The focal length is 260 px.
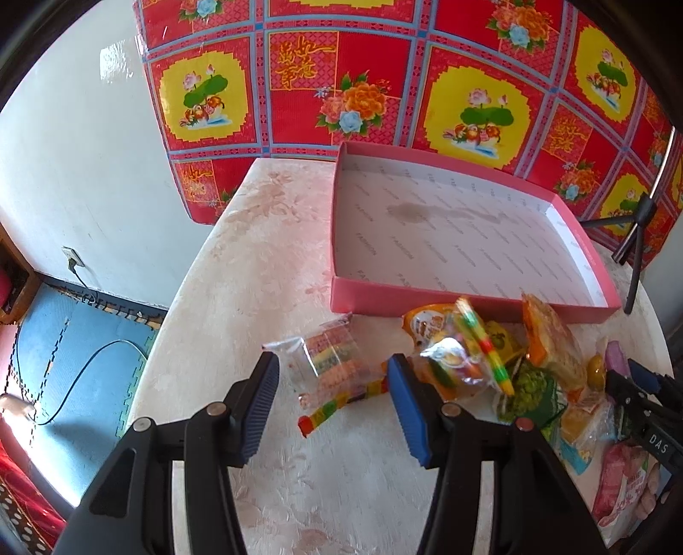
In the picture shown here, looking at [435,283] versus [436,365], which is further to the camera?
[435,283]

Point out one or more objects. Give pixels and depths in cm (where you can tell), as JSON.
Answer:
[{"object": "red flowered cloth", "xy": [383, 76], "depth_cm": 17.5}, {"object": "pink packet", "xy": [626, 482]}, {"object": "blue floor mat", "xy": [63, 342]}, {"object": "empty pink box", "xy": [470, 299]}]

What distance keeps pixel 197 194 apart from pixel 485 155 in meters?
0.36

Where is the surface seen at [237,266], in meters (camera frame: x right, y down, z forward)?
(-0.060, -0.016, 0.161)

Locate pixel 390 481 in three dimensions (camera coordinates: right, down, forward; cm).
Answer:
(2.8, 8.9, 9.6)

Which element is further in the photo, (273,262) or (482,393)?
(273,262)

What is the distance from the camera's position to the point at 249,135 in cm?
24.0

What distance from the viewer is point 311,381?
11.5 cm

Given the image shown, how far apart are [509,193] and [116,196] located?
0.60m

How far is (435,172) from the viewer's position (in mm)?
233

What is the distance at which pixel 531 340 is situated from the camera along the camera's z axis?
0.10m

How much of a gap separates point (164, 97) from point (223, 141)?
10.0 centimetres

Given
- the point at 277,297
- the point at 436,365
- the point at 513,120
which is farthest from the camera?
the point at 513,120

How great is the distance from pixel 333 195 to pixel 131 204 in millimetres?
397

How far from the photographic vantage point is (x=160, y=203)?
331 mm

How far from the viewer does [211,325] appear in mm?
136

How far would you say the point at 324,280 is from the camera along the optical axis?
16.1cm

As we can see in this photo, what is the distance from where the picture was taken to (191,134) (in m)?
0.23
